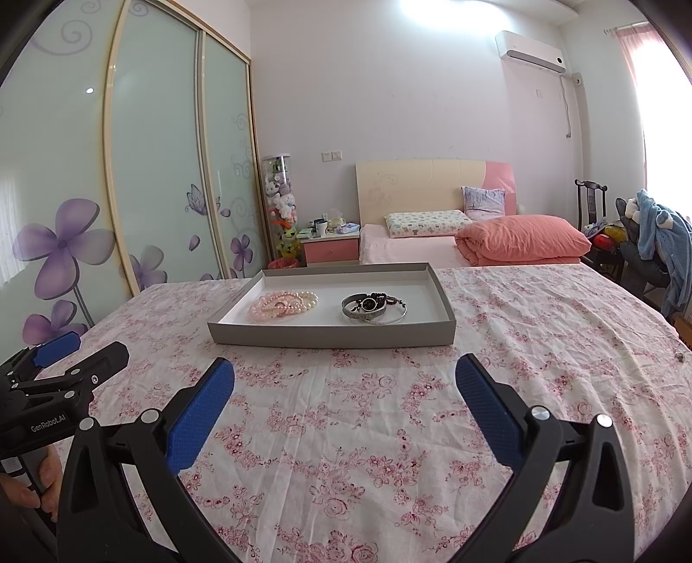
Distance of point x=406, y=87 from the lens (feet)? A rough figure will do. 6
Depth comparison between point x=248, y=358 and point x=246, y=230: which is farther? point x=246, y=230
What is the distance between the camera and point x=229, y=141 (feet)? A rough figure will do. 6
Estimate how far from the lens point x=309, y=240 is. In feet, please. A rough figure will do. 7
what's the real distance point x=463, y=65 to point x=309, y=240
In feet, please. A rough figure will do. 7
Find the depth of point x=333, y=244. In feet, please. A rough figure will do. 7
Find the depth of point x=463, y=65. In feet, please. A rough figure will do. 6
how far is point x=248, y=358 from point x=229, y=141 in real life
In feet, please. A rough figure will do. 6
